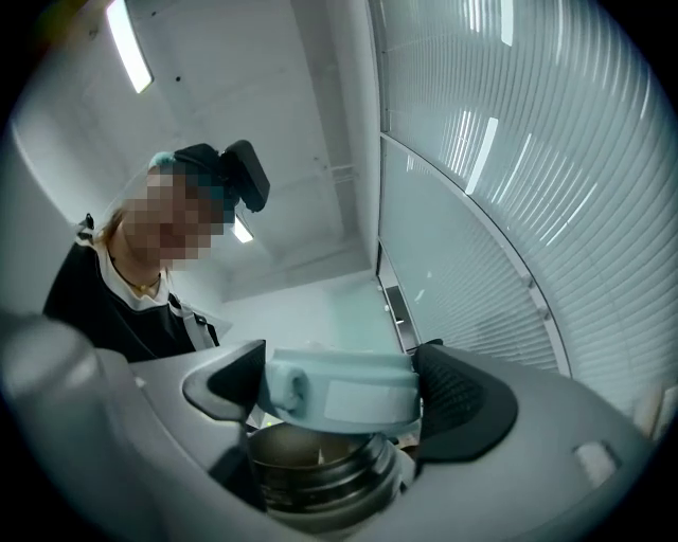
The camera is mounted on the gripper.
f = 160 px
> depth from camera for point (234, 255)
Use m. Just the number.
2.85
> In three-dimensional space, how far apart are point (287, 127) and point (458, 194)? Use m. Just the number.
2.01
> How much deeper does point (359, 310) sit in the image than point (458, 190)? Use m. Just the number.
1.84
